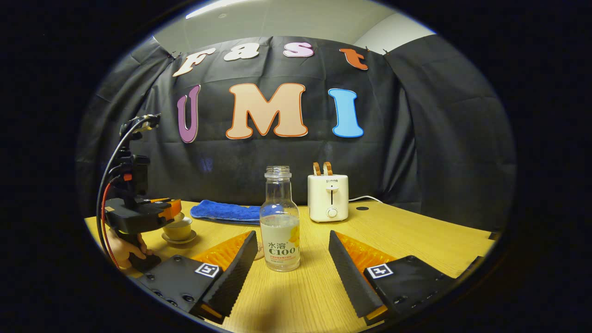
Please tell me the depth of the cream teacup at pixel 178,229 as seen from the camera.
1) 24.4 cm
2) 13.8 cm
1) 24.4 cm
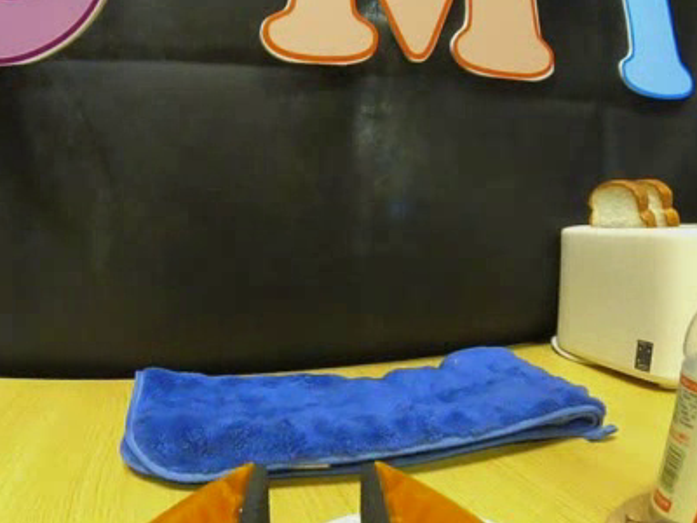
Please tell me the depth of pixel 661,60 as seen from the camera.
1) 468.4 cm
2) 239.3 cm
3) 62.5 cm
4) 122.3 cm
3) 62.5 cm
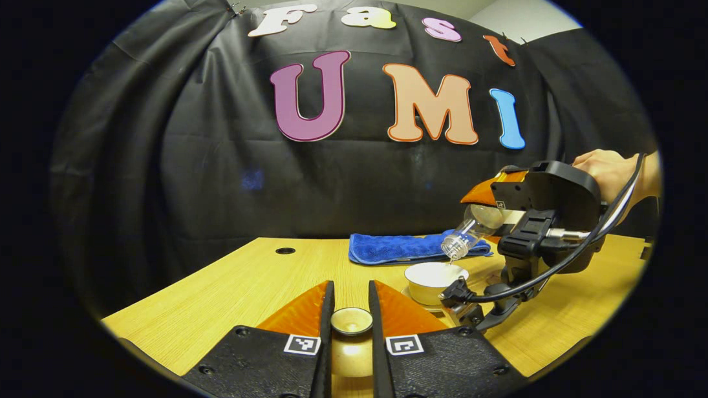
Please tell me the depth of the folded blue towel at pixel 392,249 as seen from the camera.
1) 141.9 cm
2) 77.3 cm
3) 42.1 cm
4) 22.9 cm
3) 42.1 cm
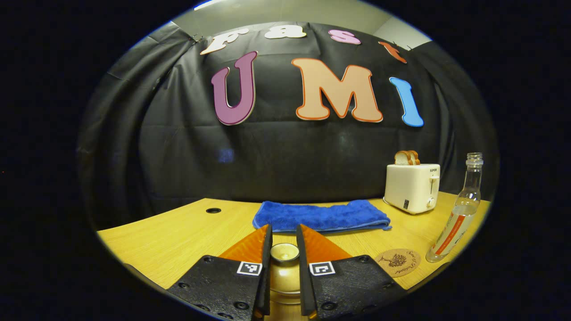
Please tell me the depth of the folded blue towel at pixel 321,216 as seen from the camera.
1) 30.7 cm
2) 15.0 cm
1) 30.7 cm
